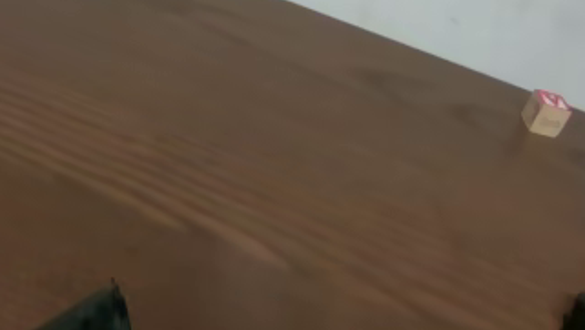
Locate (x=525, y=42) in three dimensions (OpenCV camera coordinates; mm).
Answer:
(232, -121, 561)

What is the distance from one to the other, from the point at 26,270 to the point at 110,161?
0.088 m

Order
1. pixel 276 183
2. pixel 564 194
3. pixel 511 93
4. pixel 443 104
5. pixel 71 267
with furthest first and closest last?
1. pixel 511 93
2. pixel 443 104
3. pixel 564 194
4. pixel 276 183
5. pixel 71 267

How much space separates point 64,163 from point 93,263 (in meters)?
0.075

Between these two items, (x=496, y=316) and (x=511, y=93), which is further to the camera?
(x=511, y=93)

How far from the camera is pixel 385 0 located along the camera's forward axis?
1.894 feet

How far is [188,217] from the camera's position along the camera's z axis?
13.26 inches

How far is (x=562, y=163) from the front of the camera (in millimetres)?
490

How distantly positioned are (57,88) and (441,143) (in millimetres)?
281

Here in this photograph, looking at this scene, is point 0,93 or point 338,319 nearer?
point 338,319

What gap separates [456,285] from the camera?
1.135 ft

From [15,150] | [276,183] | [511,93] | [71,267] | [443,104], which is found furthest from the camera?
[511,93]

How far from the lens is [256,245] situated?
0.333 m

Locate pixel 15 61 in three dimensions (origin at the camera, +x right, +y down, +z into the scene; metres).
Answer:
(-0.183, -0.070, 0.407)

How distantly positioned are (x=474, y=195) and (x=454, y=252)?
2.65 inches

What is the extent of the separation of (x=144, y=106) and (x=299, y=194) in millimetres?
122

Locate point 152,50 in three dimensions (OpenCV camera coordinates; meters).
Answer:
(-0.107, -0.089, 0.461)

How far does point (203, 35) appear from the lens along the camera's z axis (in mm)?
500

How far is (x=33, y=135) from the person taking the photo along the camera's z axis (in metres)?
0.357

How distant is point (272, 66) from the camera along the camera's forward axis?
1.601 feet

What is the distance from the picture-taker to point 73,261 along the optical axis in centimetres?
29.6

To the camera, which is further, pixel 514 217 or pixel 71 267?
pixel 514 217

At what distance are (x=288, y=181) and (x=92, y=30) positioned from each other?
0.206m
